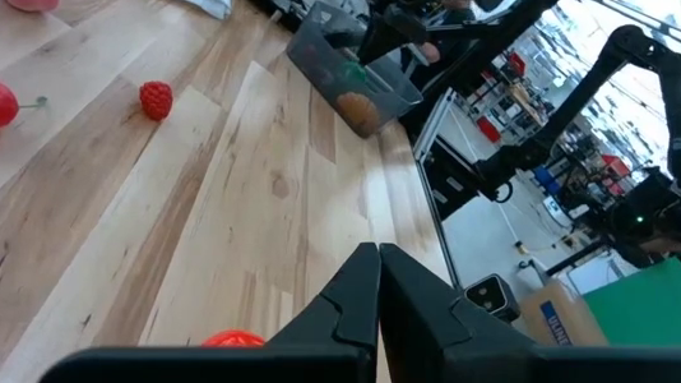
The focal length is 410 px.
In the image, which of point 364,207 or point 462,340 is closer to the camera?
point 462,340

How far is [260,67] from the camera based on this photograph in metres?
0.511

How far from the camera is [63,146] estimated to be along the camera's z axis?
0.788ft

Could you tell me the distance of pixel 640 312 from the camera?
256.1 centimetres

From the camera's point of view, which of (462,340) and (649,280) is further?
(649,280)

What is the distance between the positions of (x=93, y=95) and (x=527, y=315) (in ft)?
11.851

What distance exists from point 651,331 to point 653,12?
10.508 feet

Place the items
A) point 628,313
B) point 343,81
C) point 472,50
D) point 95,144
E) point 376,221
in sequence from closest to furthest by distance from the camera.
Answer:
point 95,144 < point 376,221 < point 343,81 < point 472,50 < point 628,313

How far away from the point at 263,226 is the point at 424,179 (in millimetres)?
412

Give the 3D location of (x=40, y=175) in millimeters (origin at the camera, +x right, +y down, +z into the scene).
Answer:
(-159, -8, 219)

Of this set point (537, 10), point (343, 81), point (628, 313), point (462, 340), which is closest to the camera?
point (462, 340)

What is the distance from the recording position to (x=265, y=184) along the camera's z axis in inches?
14.16

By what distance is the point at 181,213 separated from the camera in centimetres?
27.1

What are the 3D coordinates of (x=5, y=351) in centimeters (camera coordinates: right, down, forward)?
(-13.2, 6.3, 16.3)

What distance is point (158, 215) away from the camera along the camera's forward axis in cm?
25.7

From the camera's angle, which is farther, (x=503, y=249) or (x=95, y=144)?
(x=503, y=249)

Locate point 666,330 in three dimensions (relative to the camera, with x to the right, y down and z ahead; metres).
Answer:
(1.927, 0.818, 2.381)

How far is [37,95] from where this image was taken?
0.822 feet

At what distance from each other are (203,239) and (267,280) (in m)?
0.052

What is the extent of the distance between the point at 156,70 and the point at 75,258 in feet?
0.664

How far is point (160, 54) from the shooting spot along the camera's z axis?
0.373 metres

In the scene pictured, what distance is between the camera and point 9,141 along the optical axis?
0.720 ft

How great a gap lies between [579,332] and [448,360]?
335.4 centimetres
